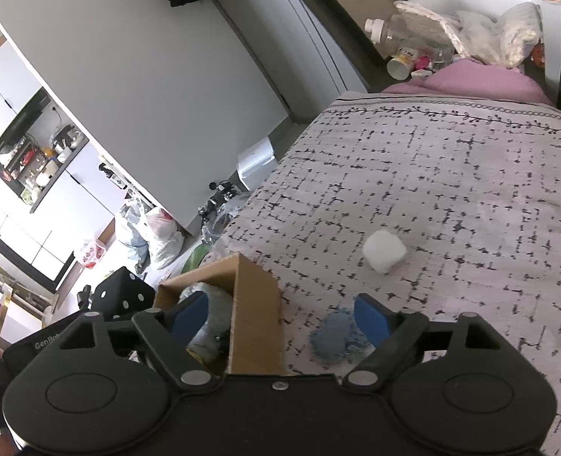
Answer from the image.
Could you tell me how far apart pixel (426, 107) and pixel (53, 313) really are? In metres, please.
3.213m
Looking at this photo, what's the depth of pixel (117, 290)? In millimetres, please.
1116mm
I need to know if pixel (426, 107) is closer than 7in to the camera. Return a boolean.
false
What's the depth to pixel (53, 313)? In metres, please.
2.075m
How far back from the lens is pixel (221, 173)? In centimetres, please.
148.9cm
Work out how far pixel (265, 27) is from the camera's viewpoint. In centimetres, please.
114.3cm
